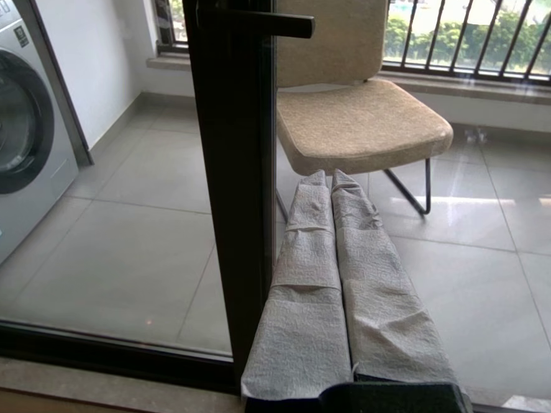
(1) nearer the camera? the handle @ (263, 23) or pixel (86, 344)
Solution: handle @ (263, 23)
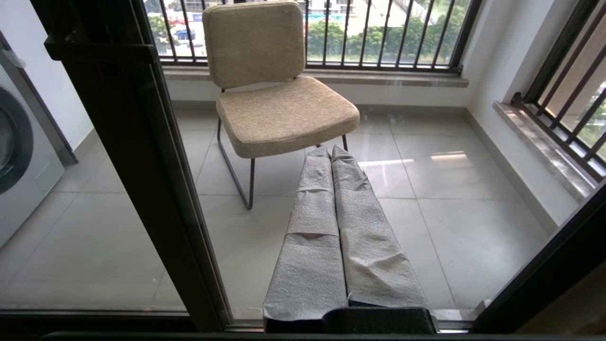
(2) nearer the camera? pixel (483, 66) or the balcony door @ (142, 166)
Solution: balcony door @ (142, 166)
